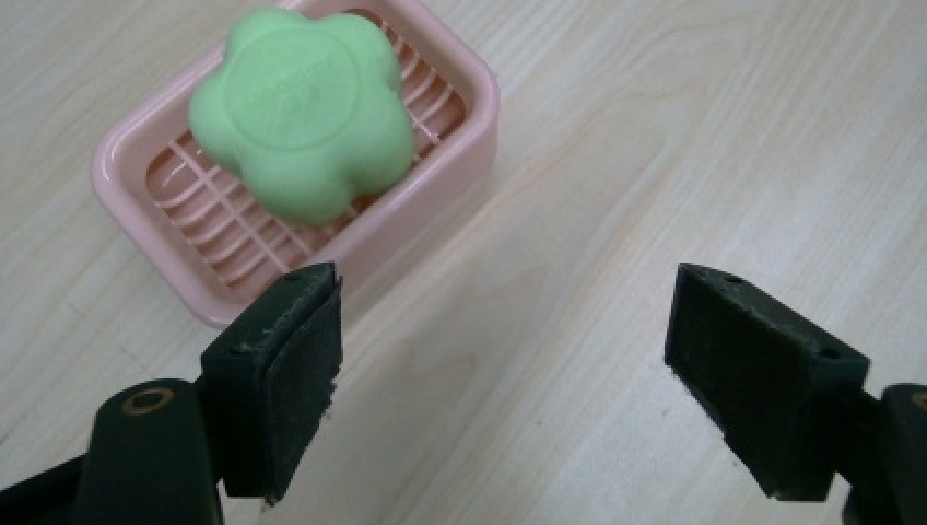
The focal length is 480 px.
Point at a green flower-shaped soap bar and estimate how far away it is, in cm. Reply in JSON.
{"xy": [300, 123], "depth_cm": 13.2}
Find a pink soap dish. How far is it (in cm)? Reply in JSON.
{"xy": [219, 248], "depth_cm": 16.5}
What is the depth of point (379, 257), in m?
0.168
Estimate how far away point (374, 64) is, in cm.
13.8
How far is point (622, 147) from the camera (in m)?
0.188
